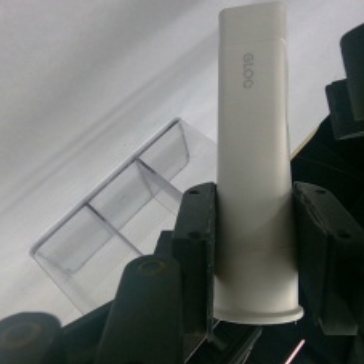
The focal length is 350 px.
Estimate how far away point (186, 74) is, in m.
0.215
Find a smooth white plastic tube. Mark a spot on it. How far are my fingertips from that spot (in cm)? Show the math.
Where the fingertips would meet: pixel (250, 212), depth ≈ 11.2 cm
Smooth white plastic tube: pixel (252, 161), depth ≈ 8.7 cm
Ahead = object depth − fingertip depth = 8.7 − 11.2 = -2.5 cm
Right of the fingertips ≈ -0.1 cm
Down from the fingertips ≈ -1.4 cm
Distance = √(ahead² + right² + down²) = √((-2.5)² + (-0.1)² + (-1.4)²) = 2.9 cm
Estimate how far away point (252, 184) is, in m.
0.086
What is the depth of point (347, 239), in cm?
6.4
